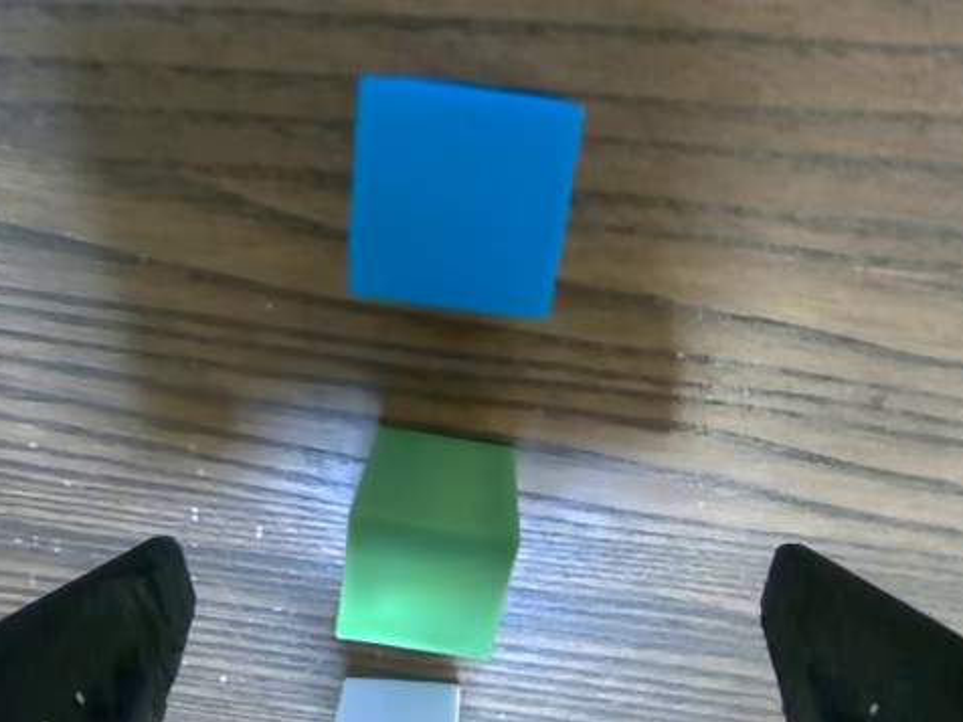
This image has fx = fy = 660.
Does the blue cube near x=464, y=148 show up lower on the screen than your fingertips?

No.

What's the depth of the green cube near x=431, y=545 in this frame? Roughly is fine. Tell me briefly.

Approximately 4 in.

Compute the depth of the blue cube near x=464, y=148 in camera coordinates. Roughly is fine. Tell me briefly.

It's about 3 in away.

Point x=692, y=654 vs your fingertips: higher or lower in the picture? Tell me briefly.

In the picture, point x=692, y=654 appears lower than the fingertips.

